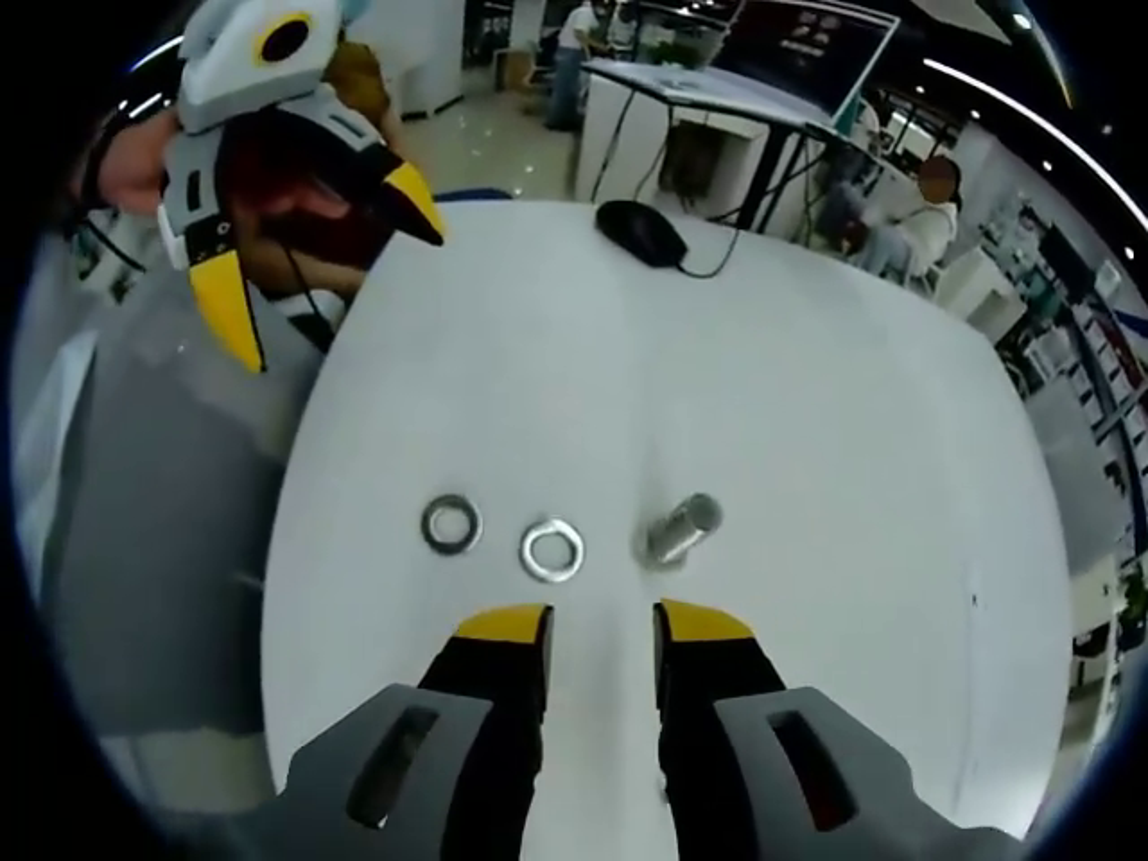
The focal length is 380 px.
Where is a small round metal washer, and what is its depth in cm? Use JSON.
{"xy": [551, 528], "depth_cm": 20.9}
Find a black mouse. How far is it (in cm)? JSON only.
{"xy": [632, 225], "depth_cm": 33.7}
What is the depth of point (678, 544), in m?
0.170
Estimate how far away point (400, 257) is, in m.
0.316
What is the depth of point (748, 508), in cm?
22.9
